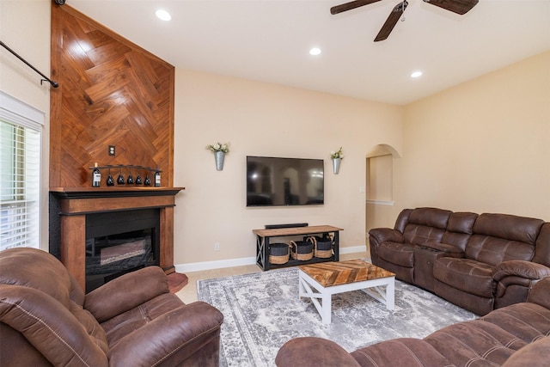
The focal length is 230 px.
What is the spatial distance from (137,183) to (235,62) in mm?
2139

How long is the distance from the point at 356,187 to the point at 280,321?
320 centimetres

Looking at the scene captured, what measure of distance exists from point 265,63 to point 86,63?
214 centimetres

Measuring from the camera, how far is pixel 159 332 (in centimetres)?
109

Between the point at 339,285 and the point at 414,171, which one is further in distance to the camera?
the point at 414,171

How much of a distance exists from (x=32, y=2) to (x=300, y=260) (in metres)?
4.16

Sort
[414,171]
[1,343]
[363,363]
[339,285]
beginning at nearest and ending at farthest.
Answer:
[1,343]
[363,363]
[339,285]
[414,171]

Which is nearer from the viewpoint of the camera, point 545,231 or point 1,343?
point 1,343

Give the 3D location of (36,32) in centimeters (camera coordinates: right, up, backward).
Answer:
(-207, 131, -202)

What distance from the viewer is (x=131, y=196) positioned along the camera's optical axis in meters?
2.82

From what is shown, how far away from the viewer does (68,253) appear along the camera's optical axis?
228cm

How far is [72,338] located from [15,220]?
1.66m

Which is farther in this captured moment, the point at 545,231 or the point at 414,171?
the point at 414,171

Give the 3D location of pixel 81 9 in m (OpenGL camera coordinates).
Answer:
(-2.00, 1.80, -2.40)

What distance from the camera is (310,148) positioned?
14.3 ft

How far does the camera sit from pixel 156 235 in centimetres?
331

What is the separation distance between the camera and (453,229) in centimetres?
325

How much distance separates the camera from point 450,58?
126 inches

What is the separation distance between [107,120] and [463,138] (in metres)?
5.29

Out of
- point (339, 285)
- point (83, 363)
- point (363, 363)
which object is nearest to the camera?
point (83, 363)

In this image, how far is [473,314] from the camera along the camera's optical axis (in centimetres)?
238

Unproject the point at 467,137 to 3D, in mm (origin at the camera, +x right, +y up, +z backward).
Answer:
(3198, 769, -3857)

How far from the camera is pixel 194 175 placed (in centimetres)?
364
